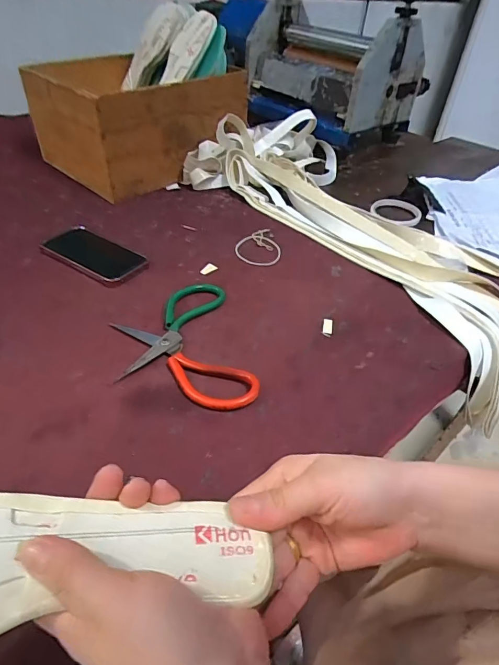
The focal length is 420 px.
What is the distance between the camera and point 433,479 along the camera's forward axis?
0.259m

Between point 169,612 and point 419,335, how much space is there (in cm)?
43.2

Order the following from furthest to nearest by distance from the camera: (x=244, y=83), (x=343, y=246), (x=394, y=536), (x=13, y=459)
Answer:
(x=244, y=83)
(x=343, y=246)
(x=13, y=459)
(x=394, y=536)

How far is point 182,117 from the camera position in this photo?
73.3 centimetres

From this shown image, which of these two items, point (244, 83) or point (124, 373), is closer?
point (124, 373)

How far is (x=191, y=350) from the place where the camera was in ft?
1.545

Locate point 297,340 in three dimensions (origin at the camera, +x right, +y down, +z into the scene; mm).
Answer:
(58, 10, 502)

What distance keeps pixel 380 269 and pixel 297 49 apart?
71.1 cm

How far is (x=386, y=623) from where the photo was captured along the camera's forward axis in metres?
0.375

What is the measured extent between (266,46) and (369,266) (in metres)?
0.729

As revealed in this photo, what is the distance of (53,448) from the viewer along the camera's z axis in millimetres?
375

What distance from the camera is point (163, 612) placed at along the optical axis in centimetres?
18.3

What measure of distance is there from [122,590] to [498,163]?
113.1 cm

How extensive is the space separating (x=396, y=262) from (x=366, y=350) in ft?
0.617

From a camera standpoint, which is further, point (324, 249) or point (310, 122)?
point (310, 122)

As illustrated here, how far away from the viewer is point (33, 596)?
198 mm

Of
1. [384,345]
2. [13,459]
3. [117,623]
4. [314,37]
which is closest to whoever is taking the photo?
[117,623]

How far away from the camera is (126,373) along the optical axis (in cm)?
43.4

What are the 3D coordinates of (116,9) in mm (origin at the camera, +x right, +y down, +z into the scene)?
(-308, -748, 966)

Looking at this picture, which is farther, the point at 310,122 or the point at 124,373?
the point at 310,122

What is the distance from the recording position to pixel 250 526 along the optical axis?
0.244 metres

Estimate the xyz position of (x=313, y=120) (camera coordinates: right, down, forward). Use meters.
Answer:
(0.124, -0.414, 0.816)

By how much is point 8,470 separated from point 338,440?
0.297 meters
